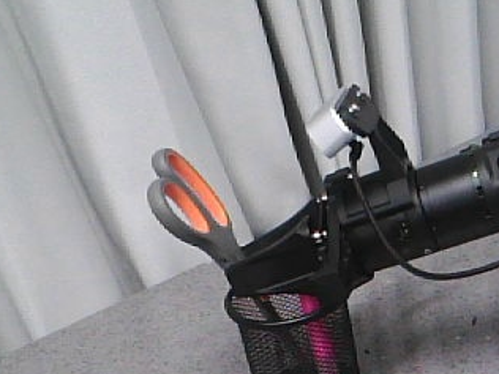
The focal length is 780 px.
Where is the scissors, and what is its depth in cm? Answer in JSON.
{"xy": [201, 223], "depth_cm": 49.6}
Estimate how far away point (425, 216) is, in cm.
48.0
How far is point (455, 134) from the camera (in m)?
1.027
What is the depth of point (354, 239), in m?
0.492
